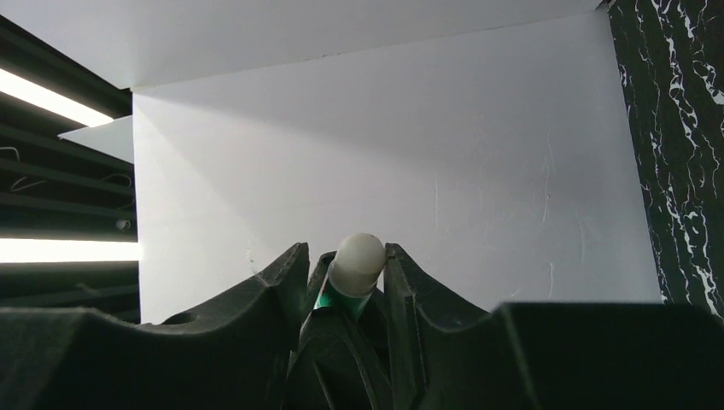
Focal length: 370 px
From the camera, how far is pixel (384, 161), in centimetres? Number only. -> 70.4
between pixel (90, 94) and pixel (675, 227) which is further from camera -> pixel (90, 94)
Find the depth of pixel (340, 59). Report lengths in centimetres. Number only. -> 74.2
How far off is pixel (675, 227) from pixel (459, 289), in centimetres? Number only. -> 32.7
